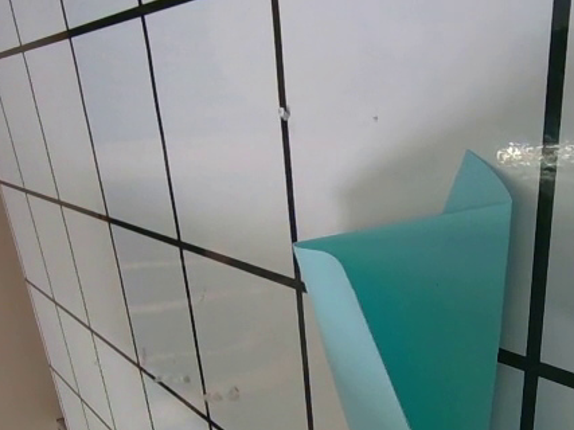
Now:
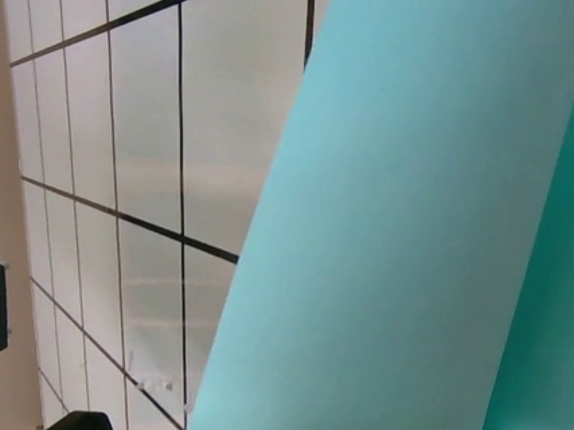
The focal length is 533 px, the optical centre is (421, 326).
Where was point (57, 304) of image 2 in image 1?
[59, 305]
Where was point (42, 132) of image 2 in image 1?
[13, 137]
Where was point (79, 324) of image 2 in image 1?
[86, 324]
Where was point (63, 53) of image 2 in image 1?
[24, 57]
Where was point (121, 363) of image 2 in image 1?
[135, 359]
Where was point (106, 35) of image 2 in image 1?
[68, 43]
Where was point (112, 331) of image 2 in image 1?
[121, 329]
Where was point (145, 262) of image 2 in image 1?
[145, 265]
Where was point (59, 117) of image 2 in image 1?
[30, 123]
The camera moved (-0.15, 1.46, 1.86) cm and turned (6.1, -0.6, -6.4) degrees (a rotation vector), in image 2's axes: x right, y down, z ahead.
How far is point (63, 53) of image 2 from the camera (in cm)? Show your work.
Match in image 1: (24, 57)
Lens distortion: small
Corrected for the turn = (24, 57) rotated by (-6.1, 0.6, 6.4) degrees = (79, 87)
Shift in y = 87 - 53 = 34 px
Pixels from centre = 87 - 326 = -239 px
Depth = (focal length × move down - pixels from centre × move ahead) / shift = (533 × 1.46 - (-239) × 1.86) / 34 = (778.18 - (-444.54)) / 34 = 1222.72 / 34 = 36.0 cm
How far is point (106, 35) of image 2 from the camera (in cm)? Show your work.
Match in image 1: (68, 43)
Lens distortion: small
Corrected for the turn = (68, 43) rotated by (-6.1, 0.6, 6.4) degrees = (123, 79)
Shift in y = 79 - 35 = 44 px
Pixels from centre = 79 - 326 = -247 px
Depth = (focal length × move down - pixels from centre × move ahead) / shift = (533 × 1.46 - (-247) × 1.86) / 44 = (778.18 - (-459.42)) / 44 = 1237.6 / 44 = 28.1 cm
